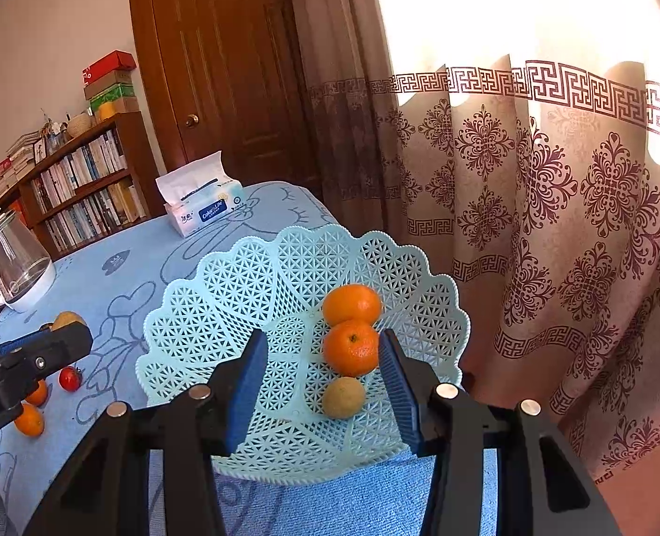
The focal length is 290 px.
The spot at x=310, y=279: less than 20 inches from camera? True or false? true
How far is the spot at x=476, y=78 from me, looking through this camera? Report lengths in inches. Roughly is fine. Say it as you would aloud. fifteen inches
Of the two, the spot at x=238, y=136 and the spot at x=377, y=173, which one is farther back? the spot at x=238, y=136
